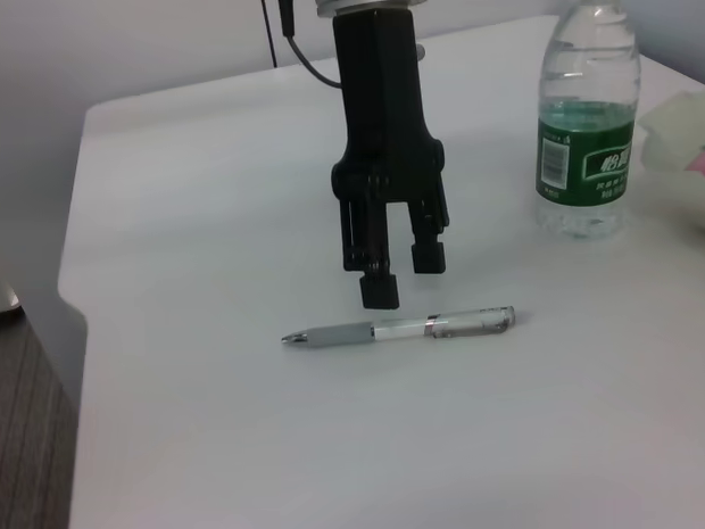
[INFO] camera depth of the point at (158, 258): 50.9cm
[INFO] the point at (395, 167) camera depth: 36.9cm
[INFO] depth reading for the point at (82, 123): 80.2cm
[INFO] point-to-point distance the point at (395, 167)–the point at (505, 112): 32.8cm
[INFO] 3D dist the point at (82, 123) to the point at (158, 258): 37.3cm
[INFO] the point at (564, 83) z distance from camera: 41.4cm
